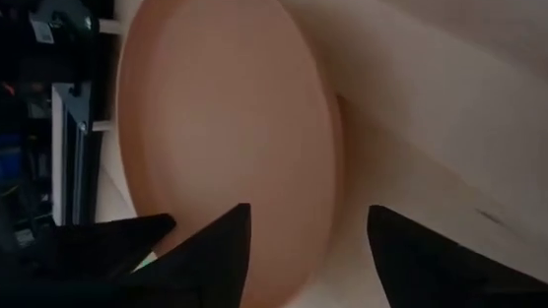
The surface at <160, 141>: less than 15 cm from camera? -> No.
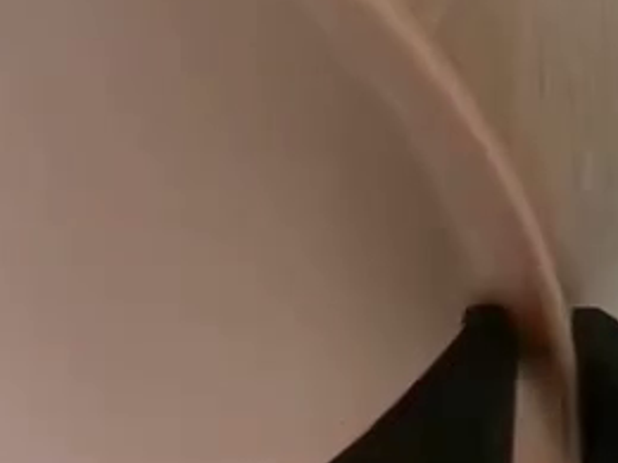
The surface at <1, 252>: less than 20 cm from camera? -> Yes.
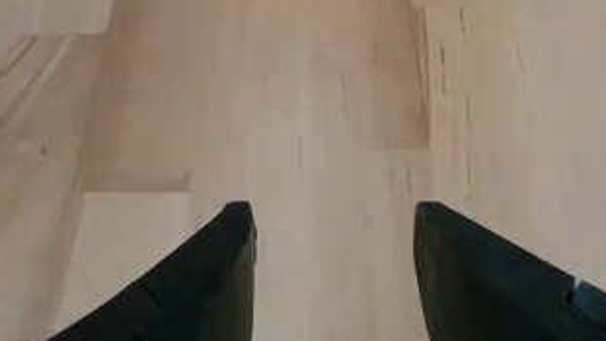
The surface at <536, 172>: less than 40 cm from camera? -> Yes.
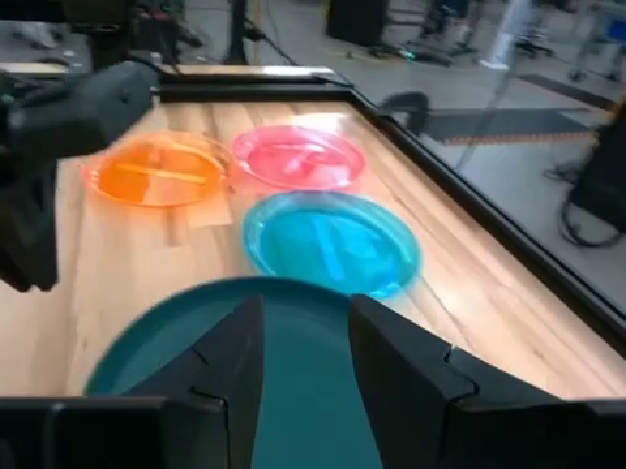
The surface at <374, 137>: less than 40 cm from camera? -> No.
